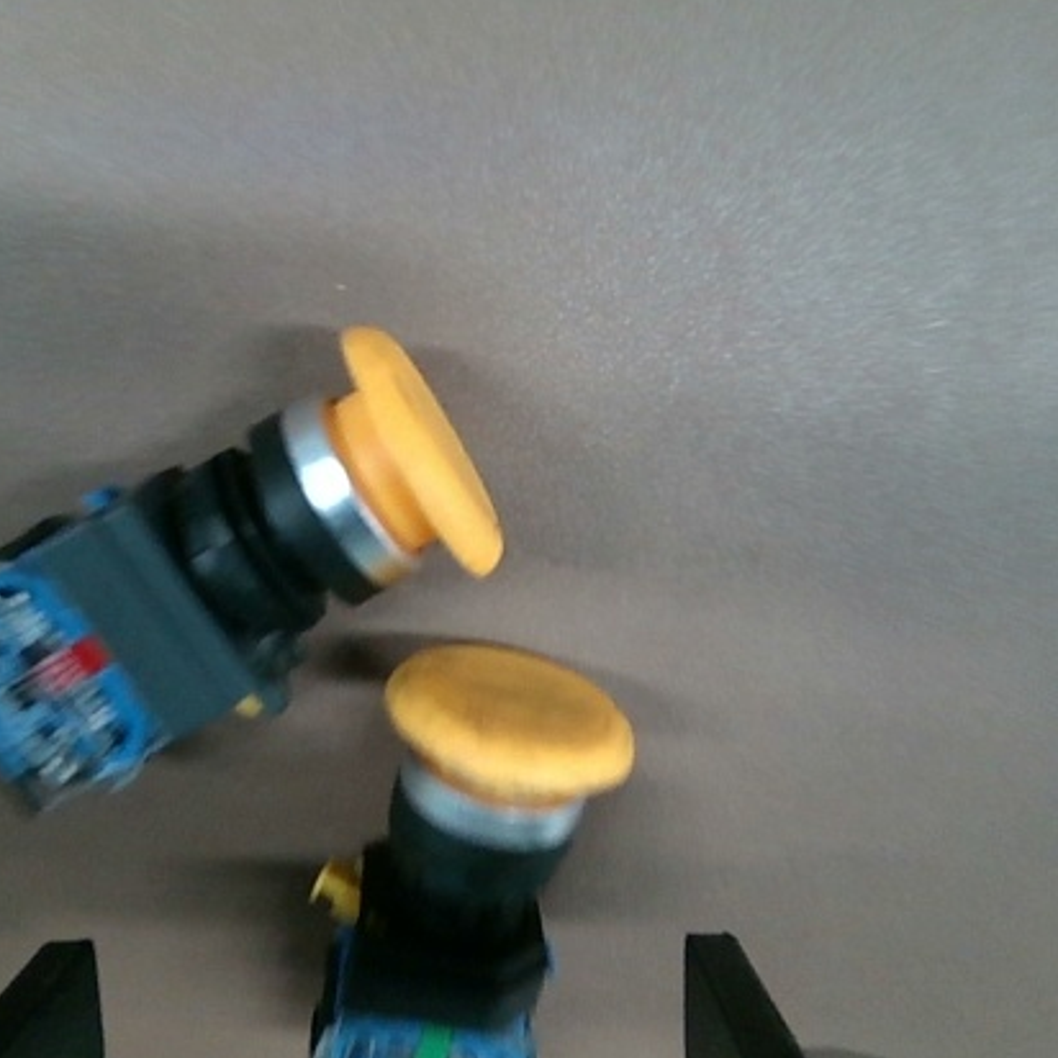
breadth of the yellow-capped button at pixel (517, 730) (inches): 1.5
the yellow-capped button at pixel (517, 730) depth (from camera) (inches): 5.7
